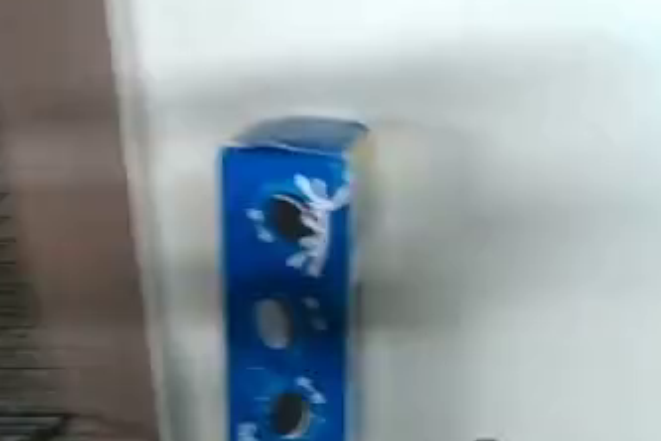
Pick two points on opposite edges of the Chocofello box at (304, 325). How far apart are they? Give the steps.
True span: about 5.5 cm
Edges: (226, 322), (353, 328)
Apparent span = sqrt((353 - 226)^2 + (328 - 322)^2) = 127 px
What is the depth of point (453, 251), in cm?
36.1
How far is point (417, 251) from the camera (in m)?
0.37
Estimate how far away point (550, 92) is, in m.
0.33
